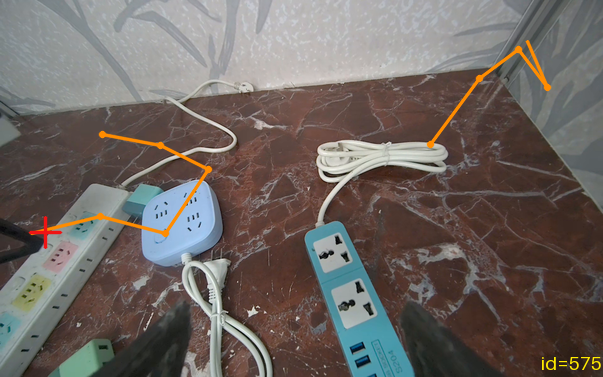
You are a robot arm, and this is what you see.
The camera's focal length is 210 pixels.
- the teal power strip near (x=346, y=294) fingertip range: 137 mm
